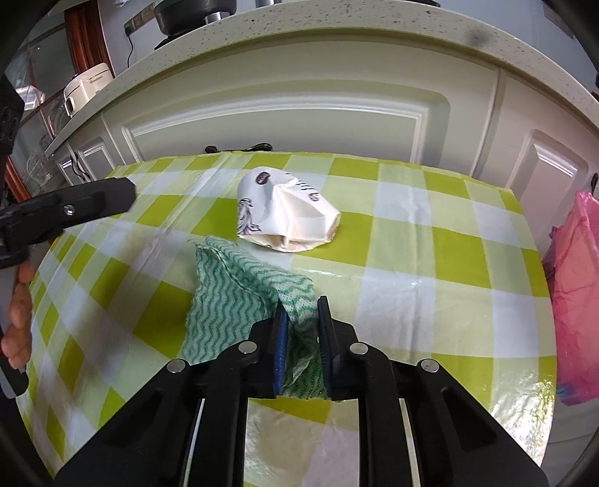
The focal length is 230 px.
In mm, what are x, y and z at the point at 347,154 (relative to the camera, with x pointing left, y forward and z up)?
(-59, 275, 119)

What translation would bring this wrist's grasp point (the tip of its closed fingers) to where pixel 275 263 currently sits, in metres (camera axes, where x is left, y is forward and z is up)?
(0.021, 0.053, 0.024)

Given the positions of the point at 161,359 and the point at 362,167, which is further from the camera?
the point at 362,167

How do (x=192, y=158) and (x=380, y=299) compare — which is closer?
(x=380, y=299)

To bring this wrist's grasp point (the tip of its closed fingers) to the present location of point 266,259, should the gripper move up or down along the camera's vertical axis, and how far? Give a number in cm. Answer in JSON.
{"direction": "up", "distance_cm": 2.7}

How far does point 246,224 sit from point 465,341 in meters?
0.179

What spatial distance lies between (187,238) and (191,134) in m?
0.242

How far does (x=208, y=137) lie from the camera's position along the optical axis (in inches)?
13.35

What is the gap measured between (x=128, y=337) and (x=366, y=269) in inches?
8.31

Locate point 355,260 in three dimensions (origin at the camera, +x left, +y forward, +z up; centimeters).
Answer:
(-4.2, 17.5, -1.0)

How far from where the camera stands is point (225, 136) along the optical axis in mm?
330

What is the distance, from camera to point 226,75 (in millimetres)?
239

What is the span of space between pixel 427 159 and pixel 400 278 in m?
0.200

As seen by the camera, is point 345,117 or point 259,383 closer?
point 259,383

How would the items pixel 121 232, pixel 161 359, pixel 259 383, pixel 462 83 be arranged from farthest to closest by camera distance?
pixel 121 232 > pixel 462 83 > pixel 161 359 > pixel 259 383

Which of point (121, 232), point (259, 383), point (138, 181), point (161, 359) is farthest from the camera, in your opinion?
point (138, 181)

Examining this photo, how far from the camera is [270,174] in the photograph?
0.174m

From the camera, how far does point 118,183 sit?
3.44 inches

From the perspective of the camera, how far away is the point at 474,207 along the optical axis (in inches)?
7.74

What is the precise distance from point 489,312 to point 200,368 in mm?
192

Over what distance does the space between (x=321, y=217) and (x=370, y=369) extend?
0.122 metres

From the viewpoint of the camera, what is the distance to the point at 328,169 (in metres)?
0.257

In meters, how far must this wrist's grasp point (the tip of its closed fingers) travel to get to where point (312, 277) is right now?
0.045

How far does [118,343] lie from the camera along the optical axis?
14.6 cm

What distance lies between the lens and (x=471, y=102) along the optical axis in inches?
6.88

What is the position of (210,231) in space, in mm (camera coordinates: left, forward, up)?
(88, 215, 16)

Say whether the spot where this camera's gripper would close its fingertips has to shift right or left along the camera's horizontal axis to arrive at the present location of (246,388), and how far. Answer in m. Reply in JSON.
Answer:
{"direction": "left", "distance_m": 0.019}
